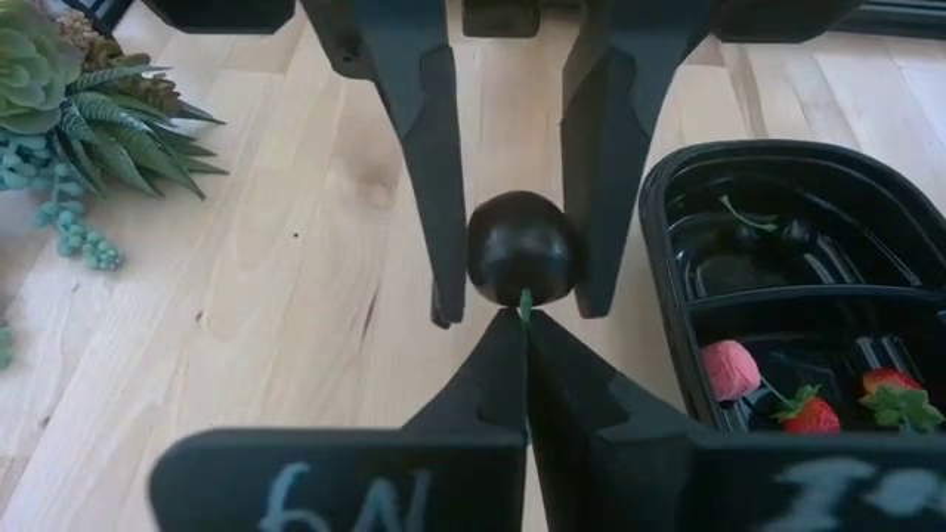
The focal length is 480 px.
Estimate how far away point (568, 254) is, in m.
0.106
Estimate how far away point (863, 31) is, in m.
0.398
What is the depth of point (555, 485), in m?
0.074
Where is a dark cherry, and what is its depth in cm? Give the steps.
Location: (521, 247)
Opposite edges: (523, 191), (523, 290)
Apparent size = 290 − 191 = 99 px
Actual size ≈ 2.3 cm
Distance = focal length × actual size / apparent size = 480 × 2.3 / 99 = 11.2 cm
